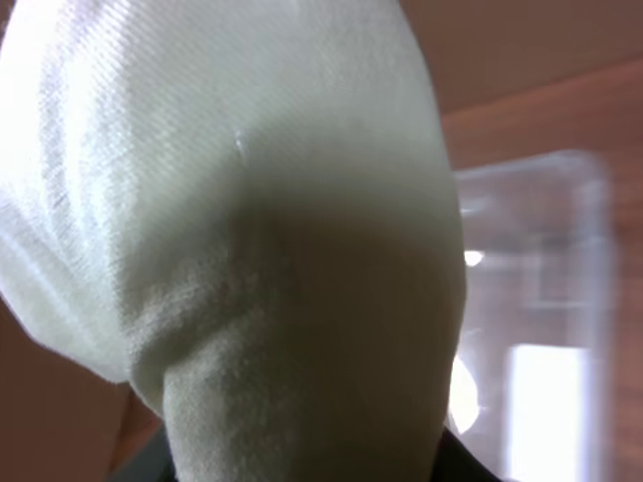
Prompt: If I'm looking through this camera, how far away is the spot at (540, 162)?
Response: 48 centimeters

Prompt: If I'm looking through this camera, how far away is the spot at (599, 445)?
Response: 37 centimeters

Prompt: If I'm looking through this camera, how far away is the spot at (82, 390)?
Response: 87 centimeters

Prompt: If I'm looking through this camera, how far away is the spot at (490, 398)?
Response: 44 centimeters

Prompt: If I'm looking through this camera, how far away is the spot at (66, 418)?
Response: 85 centimeters

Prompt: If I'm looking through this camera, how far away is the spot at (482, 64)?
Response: 48 centimeters

